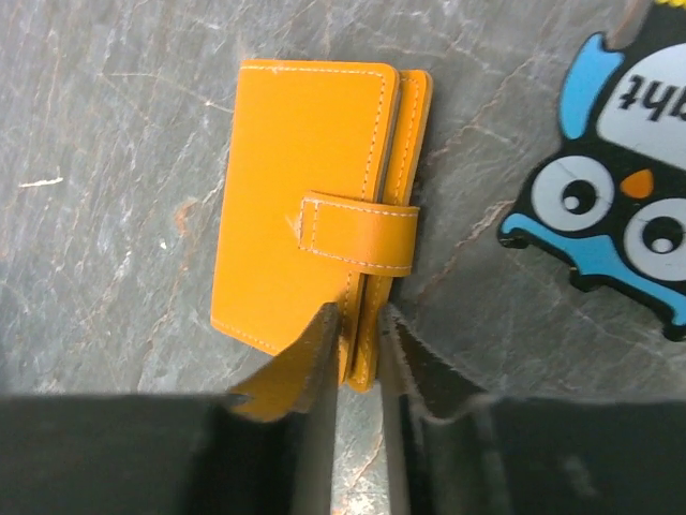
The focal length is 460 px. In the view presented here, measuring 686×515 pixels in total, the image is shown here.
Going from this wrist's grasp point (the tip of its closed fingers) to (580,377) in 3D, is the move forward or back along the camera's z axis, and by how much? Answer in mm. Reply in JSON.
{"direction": "back", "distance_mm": 30}

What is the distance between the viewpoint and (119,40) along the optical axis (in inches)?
10.35

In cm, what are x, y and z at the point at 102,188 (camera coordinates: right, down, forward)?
(-13.8, -4.0, 27.2)

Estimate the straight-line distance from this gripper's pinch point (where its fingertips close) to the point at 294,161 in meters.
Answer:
0.055

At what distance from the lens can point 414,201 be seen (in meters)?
0.150

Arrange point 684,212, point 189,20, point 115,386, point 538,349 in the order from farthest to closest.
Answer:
point 115,386, point 189,20, point 538,349, point 684,212

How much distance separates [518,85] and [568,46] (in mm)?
16

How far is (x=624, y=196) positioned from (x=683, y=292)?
0.92 inches

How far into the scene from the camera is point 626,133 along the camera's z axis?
0.098m

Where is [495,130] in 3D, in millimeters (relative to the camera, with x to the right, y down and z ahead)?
(45, -37, 134)

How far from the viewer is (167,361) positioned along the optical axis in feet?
0.762

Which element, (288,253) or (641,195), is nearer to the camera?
(641,195)

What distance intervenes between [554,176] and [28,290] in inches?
14.03

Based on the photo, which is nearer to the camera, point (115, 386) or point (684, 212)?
point (684, 212)

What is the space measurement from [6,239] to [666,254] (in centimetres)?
41.6

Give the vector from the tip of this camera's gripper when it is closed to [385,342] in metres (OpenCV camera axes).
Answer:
(0.005, 0.004, -0.033)

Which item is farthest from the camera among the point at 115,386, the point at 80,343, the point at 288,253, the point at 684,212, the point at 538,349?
the point at 80,343

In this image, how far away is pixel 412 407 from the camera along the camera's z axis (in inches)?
2.67

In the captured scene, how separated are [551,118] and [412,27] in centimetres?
5.7

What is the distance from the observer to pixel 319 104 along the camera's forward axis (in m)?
0.149

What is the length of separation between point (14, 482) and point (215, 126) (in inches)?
7.79

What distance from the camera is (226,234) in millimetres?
181

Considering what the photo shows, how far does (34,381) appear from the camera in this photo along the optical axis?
327mm

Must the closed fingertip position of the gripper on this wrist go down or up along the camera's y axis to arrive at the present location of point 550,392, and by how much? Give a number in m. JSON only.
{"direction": "down", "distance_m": 0.020}

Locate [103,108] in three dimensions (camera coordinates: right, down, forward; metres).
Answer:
(-0.138, -0.086, 0.273)

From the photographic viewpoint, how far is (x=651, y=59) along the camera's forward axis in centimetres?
9.6
